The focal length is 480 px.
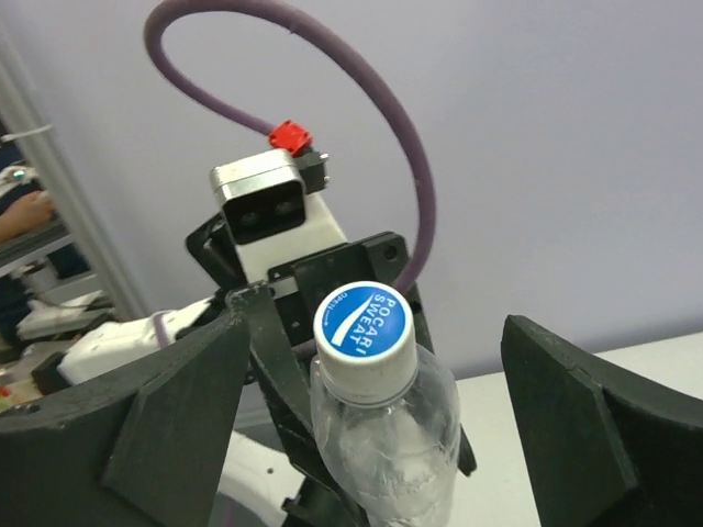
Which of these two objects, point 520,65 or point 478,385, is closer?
point 520,65

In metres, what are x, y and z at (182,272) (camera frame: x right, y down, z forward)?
(-0.244, 0.014, 0.713)

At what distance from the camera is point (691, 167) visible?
0.614 meters

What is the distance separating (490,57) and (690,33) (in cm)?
24.0

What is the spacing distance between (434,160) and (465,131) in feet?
0.176

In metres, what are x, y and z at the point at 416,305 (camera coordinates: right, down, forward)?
(0.035, 0.022, 0.249)

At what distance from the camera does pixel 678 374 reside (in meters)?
0.677

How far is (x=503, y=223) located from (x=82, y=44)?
56.7cm

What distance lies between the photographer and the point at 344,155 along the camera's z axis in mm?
619

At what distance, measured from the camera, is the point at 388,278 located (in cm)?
25.3

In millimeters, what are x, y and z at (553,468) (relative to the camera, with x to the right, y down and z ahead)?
(45, 46, 104)

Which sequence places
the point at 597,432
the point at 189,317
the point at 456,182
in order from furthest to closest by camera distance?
the point at 456,182 → the point at 189,317 → the point at 597,432

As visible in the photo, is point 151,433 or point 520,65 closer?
point 151,433

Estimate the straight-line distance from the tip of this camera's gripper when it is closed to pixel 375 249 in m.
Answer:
0.105

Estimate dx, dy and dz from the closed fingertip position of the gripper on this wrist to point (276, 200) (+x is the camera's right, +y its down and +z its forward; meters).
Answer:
(-0.045, -0.050, 0.094)

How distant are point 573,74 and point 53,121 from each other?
643 millimetres

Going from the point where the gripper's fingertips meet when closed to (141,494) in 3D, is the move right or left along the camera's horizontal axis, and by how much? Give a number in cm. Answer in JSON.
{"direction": "left", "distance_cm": 4.5}

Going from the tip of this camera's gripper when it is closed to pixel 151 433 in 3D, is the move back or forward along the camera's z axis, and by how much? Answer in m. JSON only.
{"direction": "back", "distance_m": 0.059}

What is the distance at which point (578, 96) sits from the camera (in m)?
0.572

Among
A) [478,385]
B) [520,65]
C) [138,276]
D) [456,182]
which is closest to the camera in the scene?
[520,65]

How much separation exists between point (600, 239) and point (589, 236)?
0.019m

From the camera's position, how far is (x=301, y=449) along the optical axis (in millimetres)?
247

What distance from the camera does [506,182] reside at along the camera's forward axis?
63.1cm

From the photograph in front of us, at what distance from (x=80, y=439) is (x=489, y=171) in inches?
24.25

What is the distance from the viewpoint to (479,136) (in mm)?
602

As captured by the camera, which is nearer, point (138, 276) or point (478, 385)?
point (138, 276)

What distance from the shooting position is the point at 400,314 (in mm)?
139
